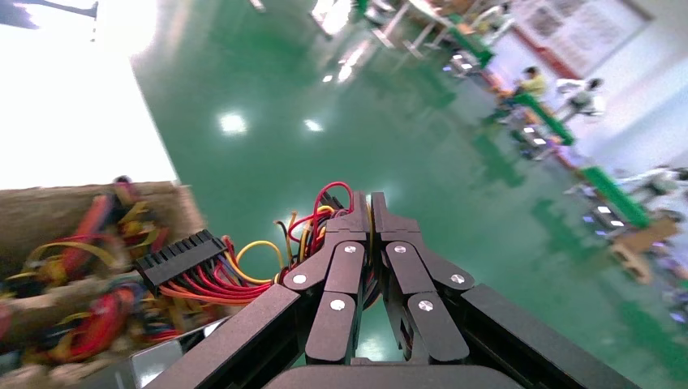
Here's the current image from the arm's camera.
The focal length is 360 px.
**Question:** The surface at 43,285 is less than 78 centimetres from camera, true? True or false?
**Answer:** True

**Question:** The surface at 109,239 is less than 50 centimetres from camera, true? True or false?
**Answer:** True

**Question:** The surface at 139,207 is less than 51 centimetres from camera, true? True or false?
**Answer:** True

